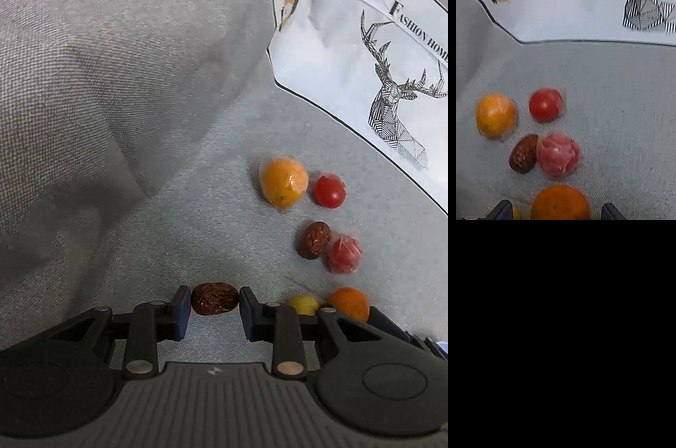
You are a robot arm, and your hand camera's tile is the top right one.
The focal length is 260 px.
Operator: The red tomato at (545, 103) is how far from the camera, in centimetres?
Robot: 22.3 centimetres.
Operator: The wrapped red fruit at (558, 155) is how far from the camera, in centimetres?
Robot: 18.5 centimetres.
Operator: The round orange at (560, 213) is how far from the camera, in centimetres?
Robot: 15.4 centimetres.
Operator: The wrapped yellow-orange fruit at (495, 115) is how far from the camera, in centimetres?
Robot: 22.3 centimetres.
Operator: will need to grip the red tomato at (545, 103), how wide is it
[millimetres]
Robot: 32 millimetres.
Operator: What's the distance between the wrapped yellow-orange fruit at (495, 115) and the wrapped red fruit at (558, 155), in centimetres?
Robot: 7.4 centimetres.
